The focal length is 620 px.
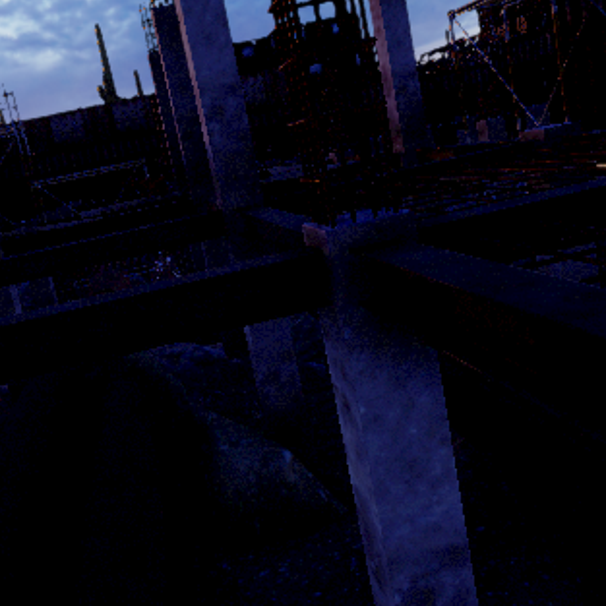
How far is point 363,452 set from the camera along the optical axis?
14.9ft

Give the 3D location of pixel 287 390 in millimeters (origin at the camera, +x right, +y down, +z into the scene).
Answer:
(-293, 1300, 9625)

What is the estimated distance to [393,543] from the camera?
183 inches

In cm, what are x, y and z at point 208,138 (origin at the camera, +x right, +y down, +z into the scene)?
(-138, -237, 862)

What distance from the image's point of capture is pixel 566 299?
2399mm

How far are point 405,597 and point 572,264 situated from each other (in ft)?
23.5

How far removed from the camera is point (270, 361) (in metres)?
9.46

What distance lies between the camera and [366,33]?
3937 mm

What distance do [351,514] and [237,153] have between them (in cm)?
531

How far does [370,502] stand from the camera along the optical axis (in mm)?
4707

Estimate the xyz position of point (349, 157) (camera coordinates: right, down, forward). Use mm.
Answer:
(1318, -4461, 18997)

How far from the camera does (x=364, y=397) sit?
4.37 meters

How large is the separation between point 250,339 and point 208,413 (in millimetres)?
1466

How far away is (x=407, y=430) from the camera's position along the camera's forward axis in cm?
450

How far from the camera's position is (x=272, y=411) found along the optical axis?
9.63m

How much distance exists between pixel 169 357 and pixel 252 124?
24.9 m

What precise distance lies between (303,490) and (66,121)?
113 feet
